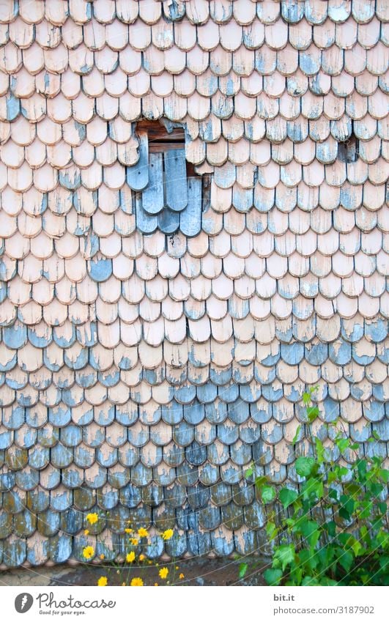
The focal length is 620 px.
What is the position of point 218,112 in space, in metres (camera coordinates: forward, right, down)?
(3.27, 0.13, -1.05)

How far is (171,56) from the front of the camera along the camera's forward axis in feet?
10.6

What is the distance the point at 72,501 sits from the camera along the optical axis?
132 inches

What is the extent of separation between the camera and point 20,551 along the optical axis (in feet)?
10.9

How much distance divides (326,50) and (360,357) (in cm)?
165

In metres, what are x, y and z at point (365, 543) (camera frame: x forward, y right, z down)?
(3.30, 0.91, 1.23)

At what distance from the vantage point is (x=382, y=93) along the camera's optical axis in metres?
3.31

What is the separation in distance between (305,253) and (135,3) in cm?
157

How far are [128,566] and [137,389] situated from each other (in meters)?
0.95

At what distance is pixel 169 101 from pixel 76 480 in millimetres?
2077

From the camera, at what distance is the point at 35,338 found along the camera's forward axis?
3.34 meters

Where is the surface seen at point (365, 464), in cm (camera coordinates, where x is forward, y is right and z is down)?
(326, 90, 80)

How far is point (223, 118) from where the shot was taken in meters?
3.27

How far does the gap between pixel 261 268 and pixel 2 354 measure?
147cm

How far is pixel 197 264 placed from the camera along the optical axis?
3.35 m

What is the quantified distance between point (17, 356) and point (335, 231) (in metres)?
1.84

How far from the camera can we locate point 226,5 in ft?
10.5

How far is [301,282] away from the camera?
11.1 feet
